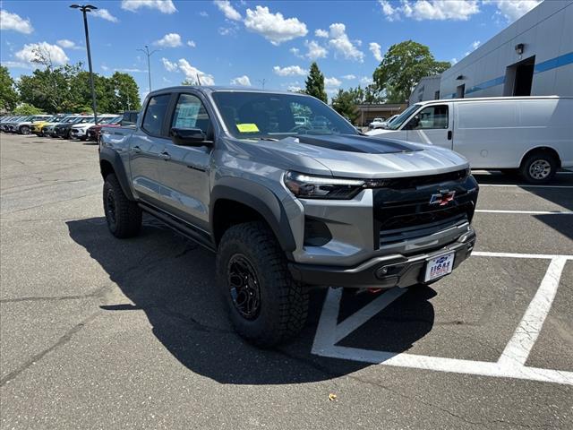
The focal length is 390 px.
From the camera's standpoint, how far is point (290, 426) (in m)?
2.14

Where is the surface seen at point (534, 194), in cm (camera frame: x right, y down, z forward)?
(513, -42, 808)

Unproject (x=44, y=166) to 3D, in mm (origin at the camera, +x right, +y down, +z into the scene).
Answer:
(-8280, -1668, 13375)

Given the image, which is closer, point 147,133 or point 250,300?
point 250,300

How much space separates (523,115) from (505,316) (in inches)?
294

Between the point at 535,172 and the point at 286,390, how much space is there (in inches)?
362

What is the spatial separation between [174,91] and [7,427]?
10.2ft

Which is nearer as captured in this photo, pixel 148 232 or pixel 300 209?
pixel 300 209

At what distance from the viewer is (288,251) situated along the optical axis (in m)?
2.39

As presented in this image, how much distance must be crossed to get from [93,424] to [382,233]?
1.96 metres

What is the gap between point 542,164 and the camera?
361 inches

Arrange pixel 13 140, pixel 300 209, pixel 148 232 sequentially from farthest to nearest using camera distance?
pixel 13 140
pixel 148 232
pixel 300 209

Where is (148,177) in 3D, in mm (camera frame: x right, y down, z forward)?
(-1555, -418, 4398)

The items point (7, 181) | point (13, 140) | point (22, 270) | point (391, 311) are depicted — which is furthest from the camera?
point (13, 140)

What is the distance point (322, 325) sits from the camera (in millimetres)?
3203

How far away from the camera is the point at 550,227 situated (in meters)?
5.68

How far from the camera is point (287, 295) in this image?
8.30 feet

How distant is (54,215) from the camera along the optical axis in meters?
6.79

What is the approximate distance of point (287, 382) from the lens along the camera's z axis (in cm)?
251

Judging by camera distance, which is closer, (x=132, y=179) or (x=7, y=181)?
(x=132, y=179)

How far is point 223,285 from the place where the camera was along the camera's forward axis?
306cm

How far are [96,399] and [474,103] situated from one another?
9.59 metres

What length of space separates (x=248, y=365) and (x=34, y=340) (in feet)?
5.53
